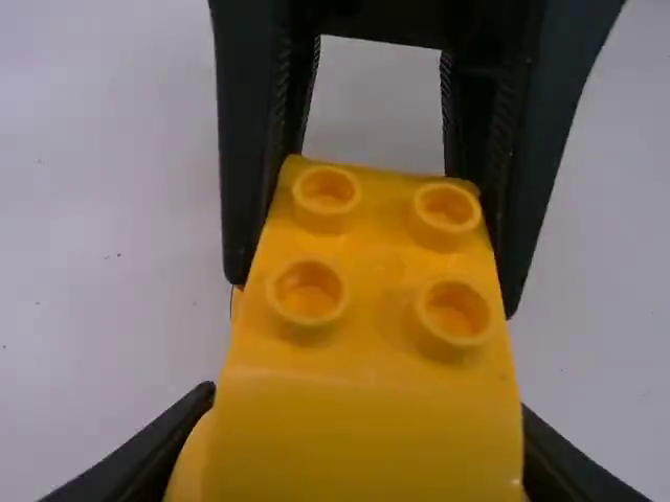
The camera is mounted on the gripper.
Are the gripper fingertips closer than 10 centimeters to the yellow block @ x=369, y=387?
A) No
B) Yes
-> B
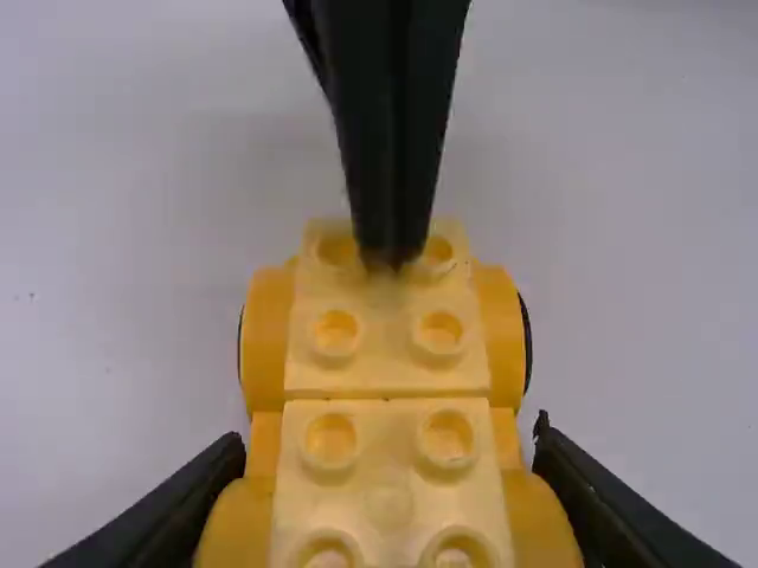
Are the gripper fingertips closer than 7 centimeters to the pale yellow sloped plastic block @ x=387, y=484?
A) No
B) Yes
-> B
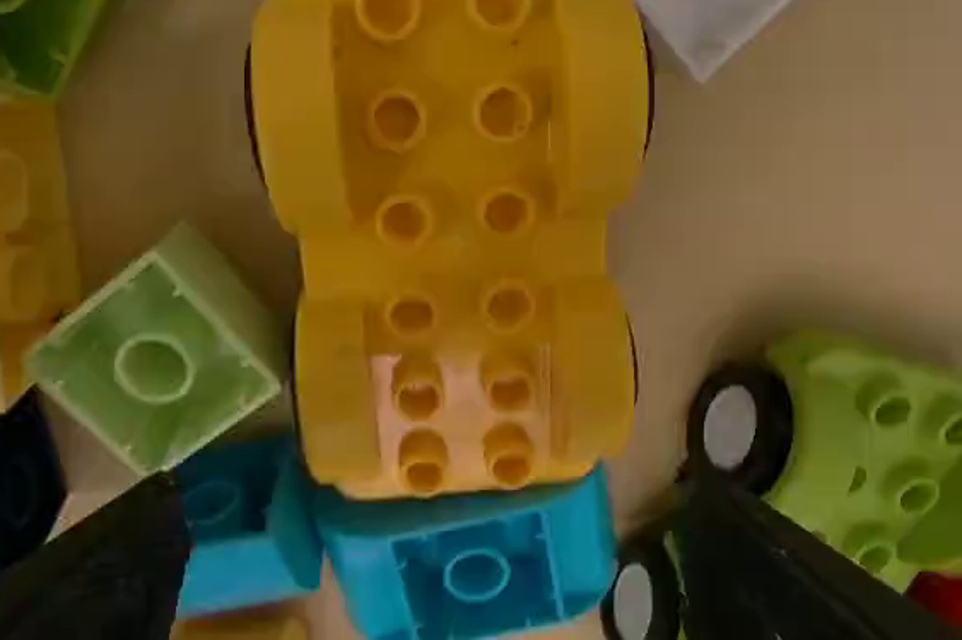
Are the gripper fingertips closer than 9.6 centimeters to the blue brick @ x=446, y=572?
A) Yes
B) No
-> A
